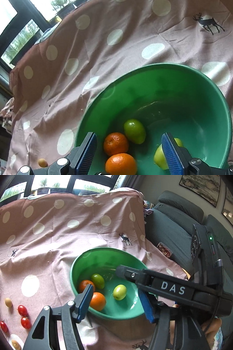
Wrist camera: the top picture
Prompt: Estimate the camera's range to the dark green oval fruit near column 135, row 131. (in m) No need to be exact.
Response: approximately 0.21 meters

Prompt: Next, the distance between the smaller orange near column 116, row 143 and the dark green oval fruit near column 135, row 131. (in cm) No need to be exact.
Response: approximately 4 centimeters

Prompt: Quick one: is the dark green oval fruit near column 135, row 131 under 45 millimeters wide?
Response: yes

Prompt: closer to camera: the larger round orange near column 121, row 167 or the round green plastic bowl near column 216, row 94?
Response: the round green plastic bowl

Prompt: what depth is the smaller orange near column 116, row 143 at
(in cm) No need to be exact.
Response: approximately 21 centimeters

